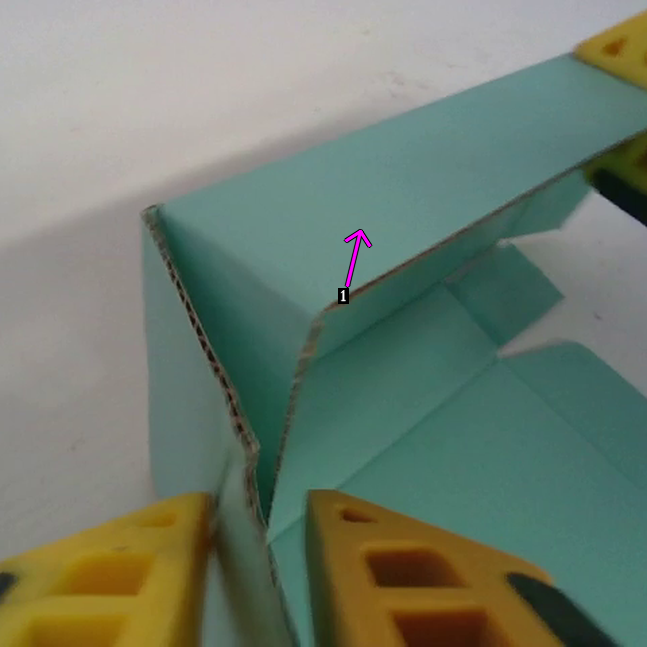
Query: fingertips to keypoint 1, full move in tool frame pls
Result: 16 millimeters right; 48 millimeters up; 14 millimeters forward
